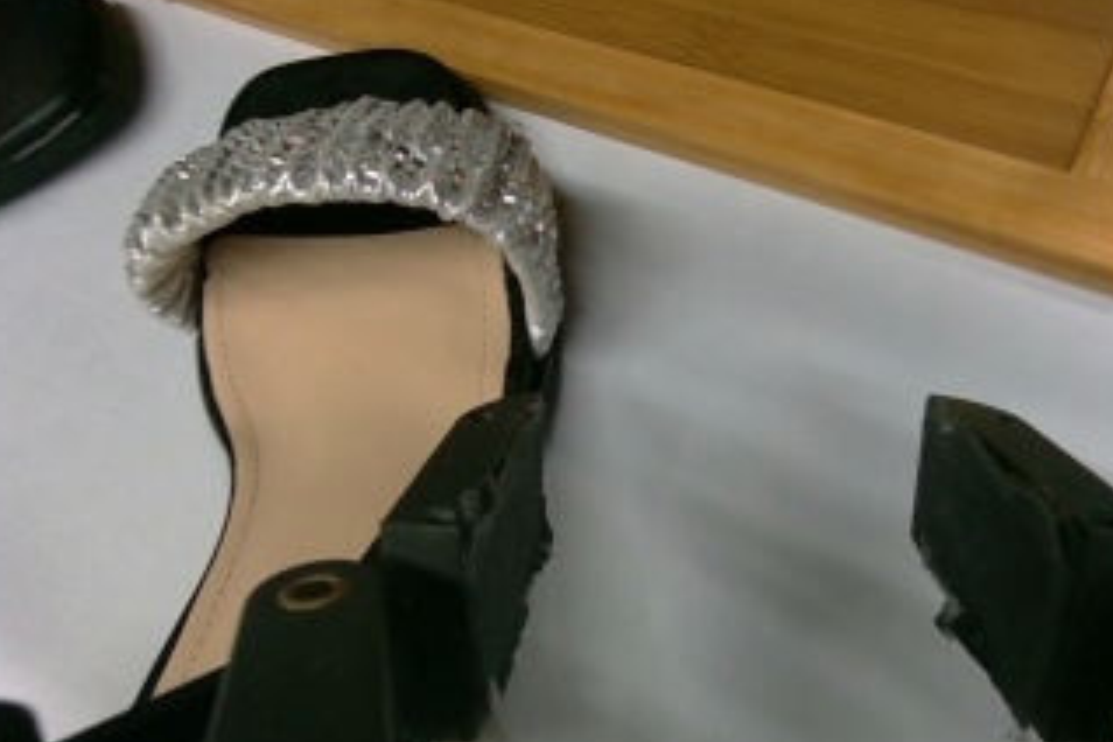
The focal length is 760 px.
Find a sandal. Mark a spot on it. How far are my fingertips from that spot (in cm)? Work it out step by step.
Where the fingertips would meet: at (723, 446), depth ≈ 11.2 cm
Sandal: at (341, 239), depth ≈ 18.0 cm
Ahead = object depth − fingertip depth = 18.0 − 11.2 = 6.8 cm
Right of the fingertips ≈ -8.5 cm
Down from the fingertips ≈ -4.5 cm
Distance = √(ahead² + right² + down²) = √(6.8² + (-8.5)² + (-4.5)²) = 11.8 cm
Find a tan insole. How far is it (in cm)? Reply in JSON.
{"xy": [351, 323], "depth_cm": 16.8}
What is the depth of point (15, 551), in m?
0.179
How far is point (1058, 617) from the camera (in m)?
0.071
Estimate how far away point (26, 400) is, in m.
0.194
